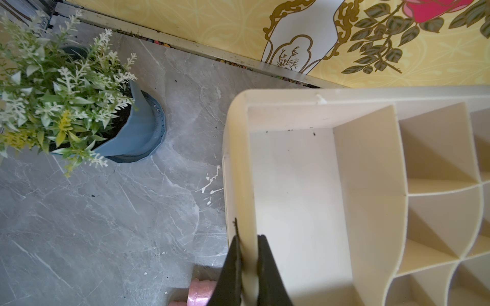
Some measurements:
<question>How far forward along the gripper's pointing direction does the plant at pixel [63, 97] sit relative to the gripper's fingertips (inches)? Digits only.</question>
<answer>3.9</answer>
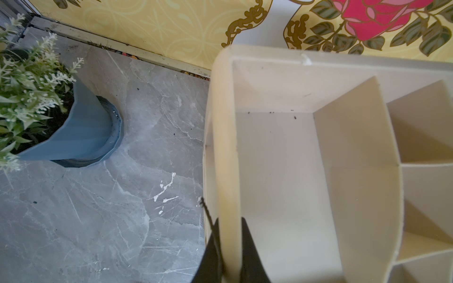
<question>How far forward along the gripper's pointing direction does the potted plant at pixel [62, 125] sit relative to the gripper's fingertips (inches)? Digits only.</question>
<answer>4.7</answer>
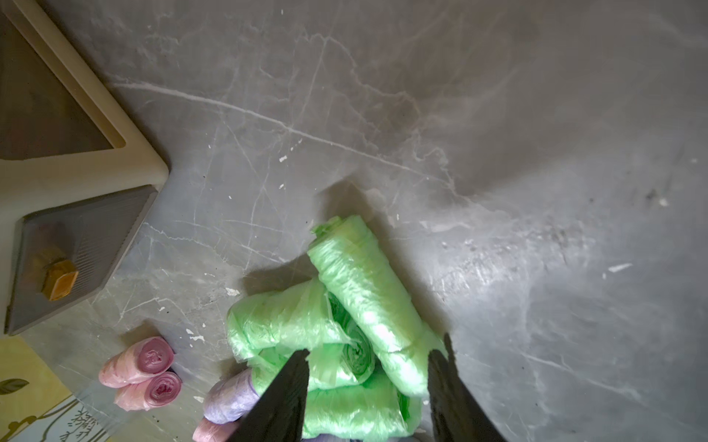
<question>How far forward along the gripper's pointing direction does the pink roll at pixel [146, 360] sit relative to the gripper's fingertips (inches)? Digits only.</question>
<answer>4.8</answer>
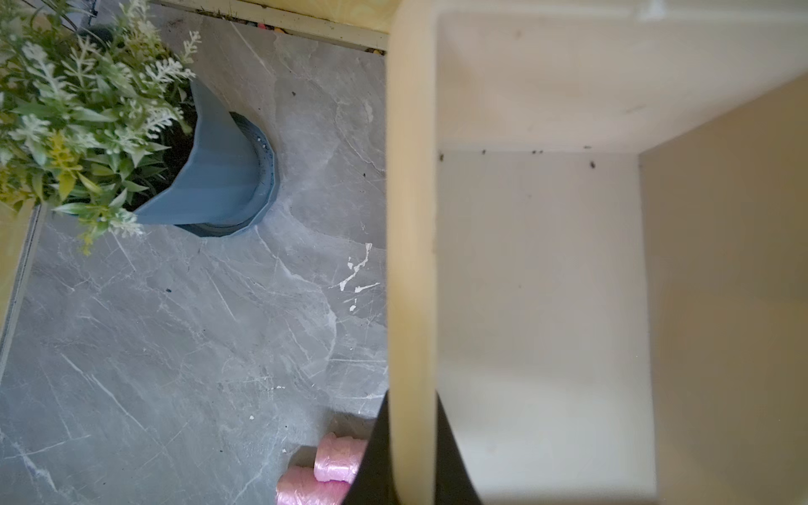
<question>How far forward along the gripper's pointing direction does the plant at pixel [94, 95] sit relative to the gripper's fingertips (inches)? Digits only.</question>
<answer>4.5</answer>
